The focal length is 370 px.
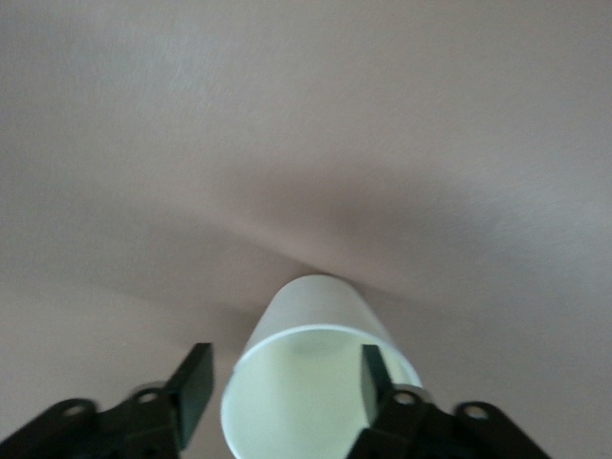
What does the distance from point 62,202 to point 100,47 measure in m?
0.085

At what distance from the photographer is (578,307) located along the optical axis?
22.4cm

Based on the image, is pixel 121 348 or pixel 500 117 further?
pixel 121 348

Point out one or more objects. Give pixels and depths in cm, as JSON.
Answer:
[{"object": "cup", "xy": [316, 306], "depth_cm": 15.5}]

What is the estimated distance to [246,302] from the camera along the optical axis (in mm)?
219

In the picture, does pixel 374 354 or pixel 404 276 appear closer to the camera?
pixel 374 354

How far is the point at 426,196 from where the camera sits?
0.675 ft

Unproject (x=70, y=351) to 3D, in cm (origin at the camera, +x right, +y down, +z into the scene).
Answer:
(-14.6, 7.2, 22.5)

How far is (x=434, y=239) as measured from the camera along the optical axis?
21.2 cm

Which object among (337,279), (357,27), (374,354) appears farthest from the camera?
(337,279)

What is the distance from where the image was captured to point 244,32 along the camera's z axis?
0.604 ft

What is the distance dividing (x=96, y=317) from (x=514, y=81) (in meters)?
0.270

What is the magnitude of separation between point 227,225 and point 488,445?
0.158m

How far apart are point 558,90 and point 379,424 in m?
0.195

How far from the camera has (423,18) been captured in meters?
0.184

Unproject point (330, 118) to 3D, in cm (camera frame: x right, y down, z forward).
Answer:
(1.1, -6.1, 19.5)

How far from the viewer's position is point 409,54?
18.8cm

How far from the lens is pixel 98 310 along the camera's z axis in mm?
219
